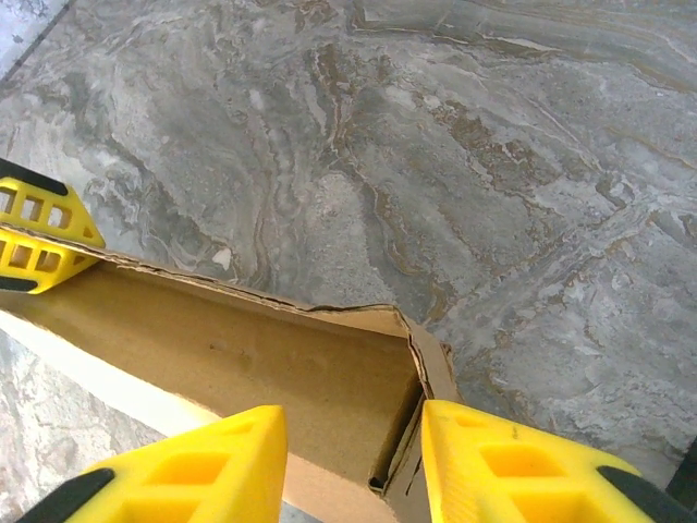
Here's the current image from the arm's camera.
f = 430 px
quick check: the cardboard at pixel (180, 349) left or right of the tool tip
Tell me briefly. My answer: left.
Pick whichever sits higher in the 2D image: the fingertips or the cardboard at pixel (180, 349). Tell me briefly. In the 2D image, the cardboard at pixel (180, 349) appears higher than the fingertips.
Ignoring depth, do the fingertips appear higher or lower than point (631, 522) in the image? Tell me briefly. The fingertips are higher in the image.
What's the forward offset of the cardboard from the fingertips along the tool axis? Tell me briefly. Still 0.065 m.
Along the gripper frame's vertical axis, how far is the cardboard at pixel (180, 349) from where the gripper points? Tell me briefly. Move the gripper 0.029 m down.
